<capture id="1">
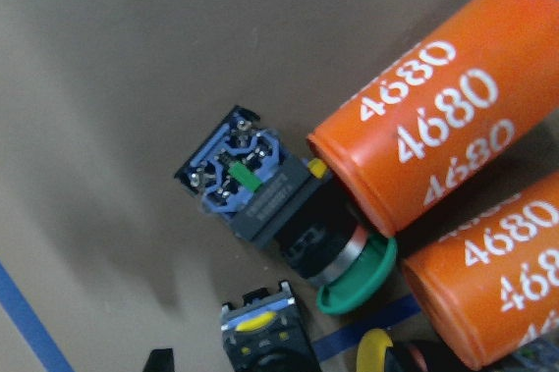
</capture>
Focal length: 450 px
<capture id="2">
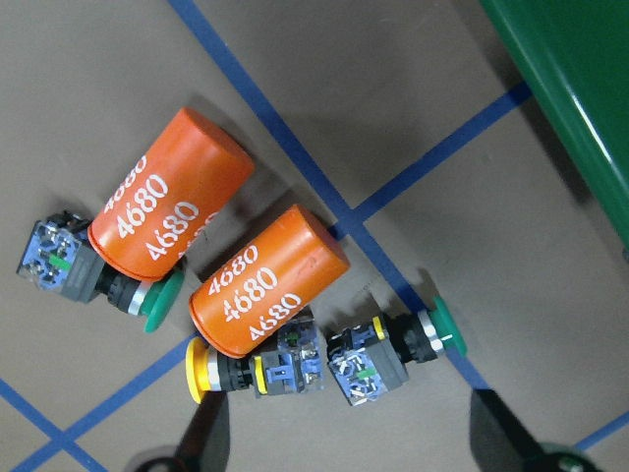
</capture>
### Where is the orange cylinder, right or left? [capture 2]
Left

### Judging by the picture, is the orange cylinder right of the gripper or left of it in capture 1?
Right

